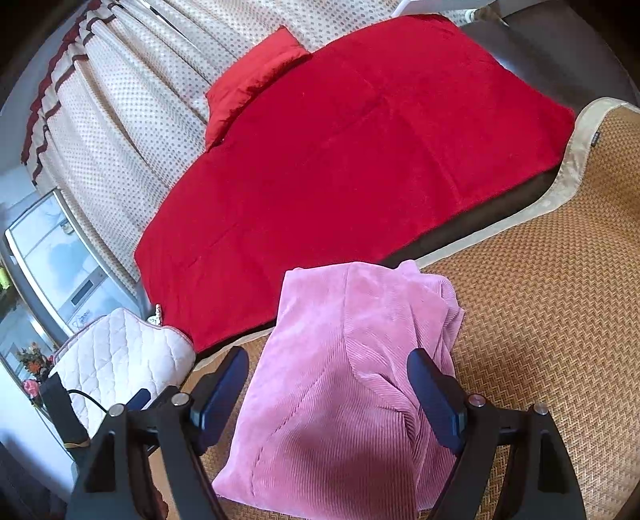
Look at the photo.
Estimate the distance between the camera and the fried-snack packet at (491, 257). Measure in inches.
I can't tell, because I don't see any fried-snack packet.
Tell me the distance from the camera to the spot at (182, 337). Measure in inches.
From the viewpoint of this photo, the spot at (182, 337) is 25.0 inches away.
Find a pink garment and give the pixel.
(344, 384)
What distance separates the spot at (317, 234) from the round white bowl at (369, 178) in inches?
This photo doesn't show any round white bowl.
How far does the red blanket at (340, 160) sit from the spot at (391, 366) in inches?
The distance separating the spot at (391, 366) and the red blanket at (340, 160) is roughly 15.5 inches.
